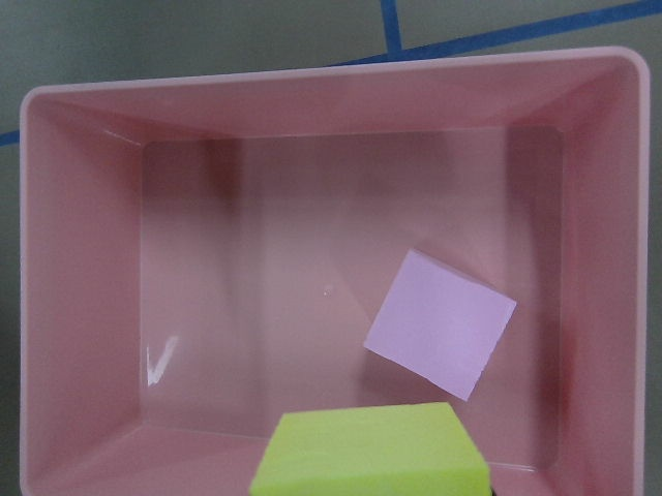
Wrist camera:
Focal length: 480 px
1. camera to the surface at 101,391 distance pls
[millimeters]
334 millimeters
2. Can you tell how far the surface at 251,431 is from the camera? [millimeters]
351 millimeters
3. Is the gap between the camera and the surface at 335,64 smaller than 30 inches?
yep
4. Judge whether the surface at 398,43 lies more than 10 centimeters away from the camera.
yep
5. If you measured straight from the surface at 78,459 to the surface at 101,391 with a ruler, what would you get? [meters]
0.04 meters
